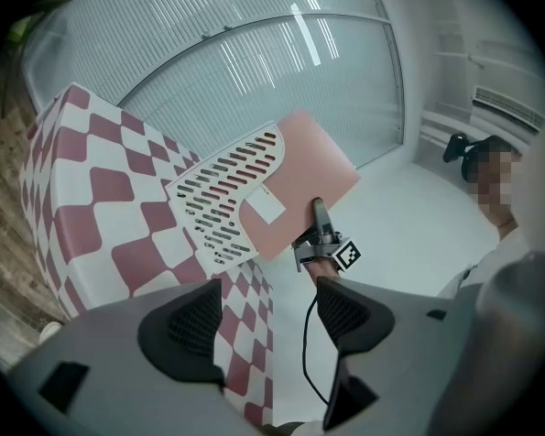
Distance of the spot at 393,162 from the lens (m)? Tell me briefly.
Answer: Looks like 1.052 metres.
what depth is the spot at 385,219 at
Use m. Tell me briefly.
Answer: Its depth is about 0.907 metres.
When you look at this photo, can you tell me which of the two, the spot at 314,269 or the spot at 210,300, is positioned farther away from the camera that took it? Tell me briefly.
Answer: The spot at 314,269, by depth.
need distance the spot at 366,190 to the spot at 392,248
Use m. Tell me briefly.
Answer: ~0.619 metres
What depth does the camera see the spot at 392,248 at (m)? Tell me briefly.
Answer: Roughly 0.762 metres.
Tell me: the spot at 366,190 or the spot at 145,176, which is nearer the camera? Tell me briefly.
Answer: Closer: the spot at 145,176
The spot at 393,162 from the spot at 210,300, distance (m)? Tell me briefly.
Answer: About 1.676 metres apart.
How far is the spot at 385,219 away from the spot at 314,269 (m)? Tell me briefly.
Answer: I get 0.954 metres.
